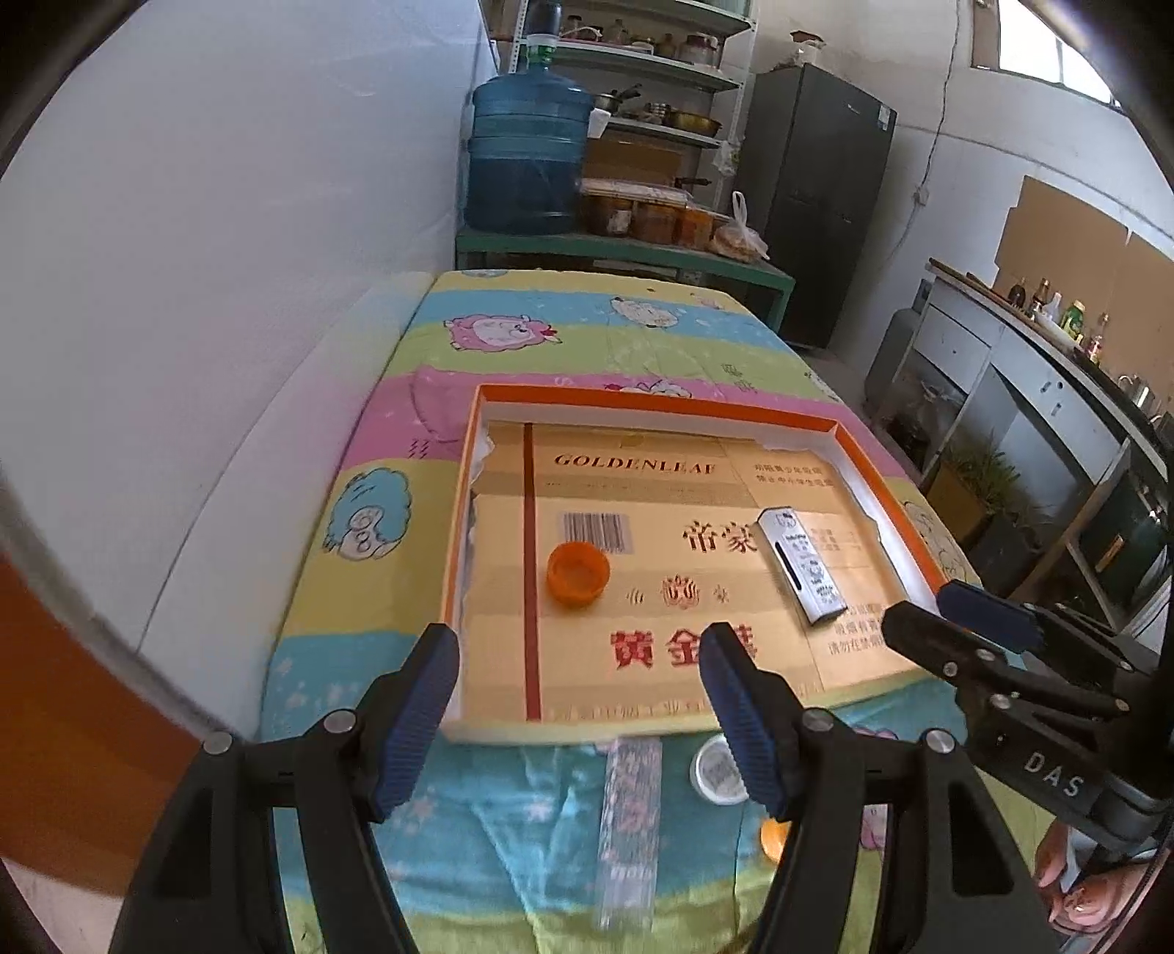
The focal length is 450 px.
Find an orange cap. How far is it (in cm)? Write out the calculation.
Position in the image: (577, 568)
Endpoints: (578, 541), (578, 607)
Size in the image = 607 - 541 = 66 px
Physical size: about 3.3 cm
Distance = focal length * physical size / size in the image = 450 * 3.3 / 66 = 22.5 cm
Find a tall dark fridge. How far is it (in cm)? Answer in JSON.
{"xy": [808, 210], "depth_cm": 149.1}
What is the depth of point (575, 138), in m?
0.721
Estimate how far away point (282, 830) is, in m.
0.119
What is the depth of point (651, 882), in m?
0.120
